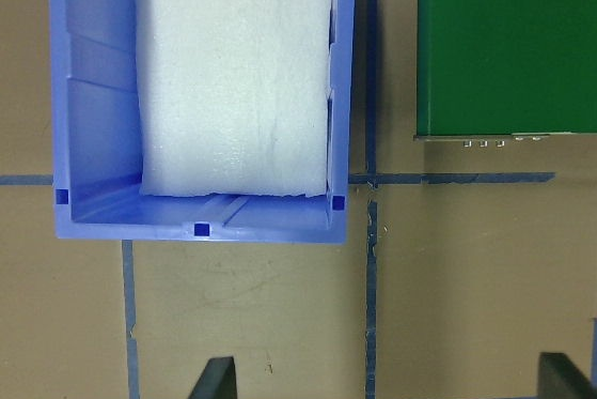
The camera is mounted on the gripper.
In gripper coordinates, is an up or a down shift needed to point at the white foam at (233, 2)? Up
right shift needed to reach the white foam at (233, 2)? No
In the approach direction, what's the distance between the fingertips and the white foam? 294 millimeters
